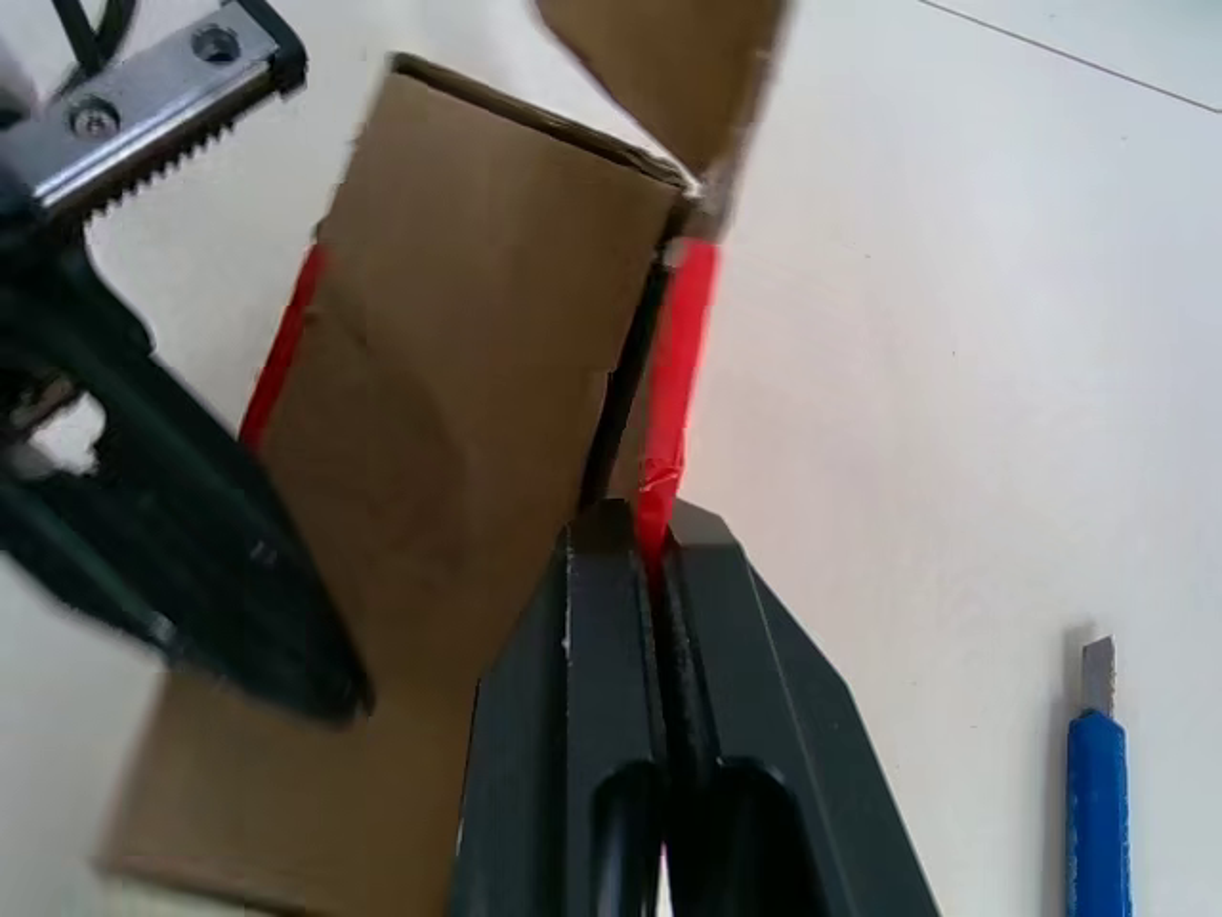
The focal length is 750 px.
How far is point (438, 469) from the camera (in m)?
0.129
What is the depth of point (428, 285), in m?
0.135
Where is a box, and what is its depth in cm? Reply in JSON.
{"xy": [443, 402], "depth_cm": 13.1}
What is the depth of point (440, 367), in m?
0.132
